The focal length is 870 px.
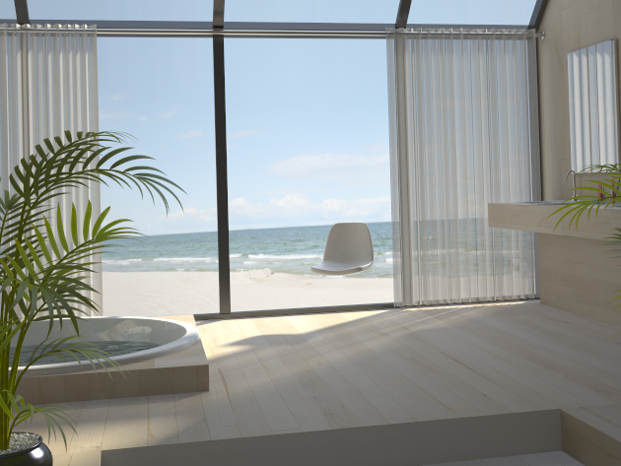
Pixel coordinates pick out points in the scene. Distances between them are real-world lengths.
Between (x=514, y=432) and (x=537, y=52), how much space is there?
3929mm

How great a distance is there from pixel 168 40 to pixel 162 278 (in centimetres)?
444

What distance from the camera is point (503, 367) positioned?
4453mm

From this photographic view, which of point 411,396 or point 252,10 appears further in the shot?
point 252,10

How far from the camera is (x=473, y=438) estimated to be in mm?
3579

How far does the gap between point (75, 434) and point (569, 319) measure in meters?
3.51

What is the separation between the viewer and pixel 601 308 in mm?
5690

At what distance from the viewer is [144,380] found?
4141 millimetres

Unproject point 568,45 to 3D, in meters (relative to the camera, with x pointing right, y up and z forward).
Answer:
(1.88, 1.36, 6.20)

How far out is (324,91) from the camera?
16.6m

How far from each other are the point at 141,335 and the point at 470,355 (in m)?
2.03

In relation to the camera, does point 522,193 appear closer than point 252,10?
Yes

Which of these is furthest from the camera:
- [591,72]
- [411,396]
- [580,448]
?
[591,72]

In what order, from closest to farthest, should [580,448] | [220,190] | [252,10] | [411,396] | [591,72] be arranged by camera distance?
[580,448] → [411,396] → [591,72] → [220,190] → [252,10]

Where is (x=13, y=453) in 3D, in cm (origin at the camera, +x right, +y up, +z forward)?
(-83, -61, 253)

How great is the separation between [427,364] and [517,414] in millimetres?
1034

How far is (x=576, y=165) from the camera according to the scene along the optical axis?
6145 mm

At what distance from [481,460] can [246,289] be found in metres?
13.3

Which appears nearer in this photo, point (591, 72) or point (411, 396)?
point (411, 396)

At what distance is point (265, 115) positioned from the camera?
16.6m

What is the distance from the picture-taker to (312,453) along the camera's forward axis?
3463 mm

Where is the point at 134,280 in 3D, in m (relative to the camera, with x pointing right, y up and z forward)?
(-3.23, -0.86, 16.32)

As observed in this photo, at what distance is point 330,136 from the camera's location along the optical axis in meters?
16.7
